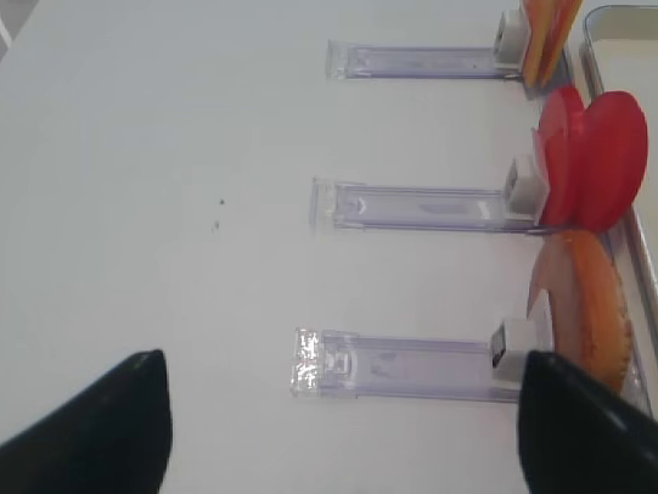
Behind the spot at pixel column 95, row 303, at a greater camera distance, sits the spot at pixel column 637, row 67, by 92 mm.
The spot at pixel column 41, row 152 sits 444 mm from the camera.
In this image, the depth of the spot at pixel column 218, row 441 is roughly 315 mm.
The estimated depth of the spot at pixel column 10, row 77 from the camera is 499 mm.
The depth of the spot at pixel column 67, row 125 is 459 mm.
